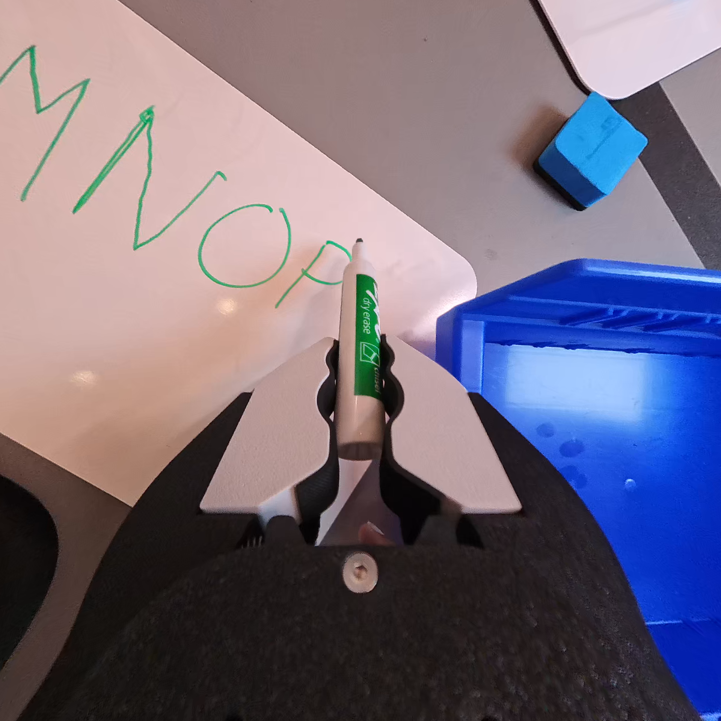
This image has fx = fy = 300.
**Distance from the spot at pixel column 537, row 97 to the spot at pixel column 192, row 192 in centimeters? Just the number.**
23.6

**Distance from the spot at pixel column 131, row 411 to the spot at pixel column 650, row 180 in centimeters? Just the number.**
37.3

**Distance from the spot at pixel column 10, row 671 to the spot at pixel column 599, row 344 in centimeters? Just the number.**
37.6

**i need the depth for the spot at pixel column 650, row 180
Answer in centimeters. Just the number.**
21.7

**Give the depth of the spot at pixel column 131, row 411 relative to the camera. Answer in centimeters. Just the number.**
16.7

**What's the distance from my viewpoint to the spot at pixel column 599, row 344 in centimeters? Just the number.**
19.2

